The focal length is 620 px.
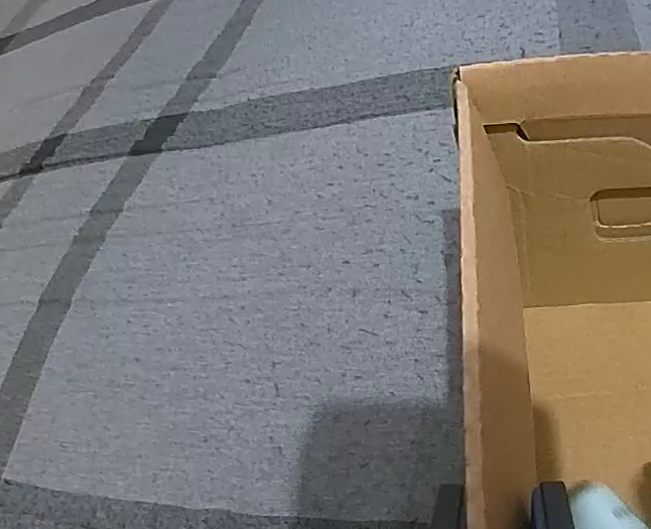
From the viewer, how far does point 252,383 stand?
0.866 feet

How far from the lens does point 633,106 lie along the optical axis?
0.17 metres

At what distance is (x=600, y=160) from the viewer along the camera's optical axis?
7.41 inches

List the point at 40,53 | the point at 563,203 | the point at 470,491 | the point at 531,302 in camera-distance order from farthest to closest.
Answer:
the point at 40,53 > the point at 531,302 > the point at 563,203 > the point at 470,491

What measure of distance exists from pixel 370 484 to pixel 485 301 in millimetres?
115

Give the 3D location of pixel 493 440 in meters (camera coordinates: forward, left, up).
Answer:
(0.113, -0.032, -0.034)

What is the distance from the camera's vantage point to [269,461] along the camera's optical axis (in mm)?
236

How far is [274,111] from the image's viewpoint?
41.2 cm

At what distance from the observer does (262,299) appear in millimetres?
295

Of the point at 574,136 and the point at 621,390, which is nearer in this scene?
the point at 574,136

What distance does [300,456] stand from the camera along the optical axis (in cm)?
23.4

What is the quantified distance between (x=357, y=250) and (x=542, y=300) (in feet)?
0.32

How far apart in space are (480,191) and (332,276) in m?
0.14

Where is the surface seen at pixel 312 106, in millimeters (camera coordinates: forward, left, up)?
(401, 12, 104)

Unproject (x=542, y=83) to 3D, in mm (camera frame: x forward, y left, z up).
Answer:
(174, -63, 56)

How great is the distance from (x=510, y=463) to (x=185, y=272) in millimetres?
235

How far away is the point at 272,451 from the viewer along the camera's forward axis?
0.24 m

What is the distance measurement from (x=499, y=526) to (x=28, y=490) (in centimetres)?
24.1

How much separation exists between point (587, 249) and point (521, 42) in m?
0.23

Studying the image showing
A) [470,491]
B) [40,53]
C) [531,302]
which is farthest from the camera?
[40,53]

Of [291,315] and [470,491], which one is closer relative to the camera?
[470,491]

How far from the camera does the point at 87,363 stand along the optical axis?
301mm

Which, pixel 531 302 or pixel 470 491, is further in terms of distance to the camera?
pixel 531 302
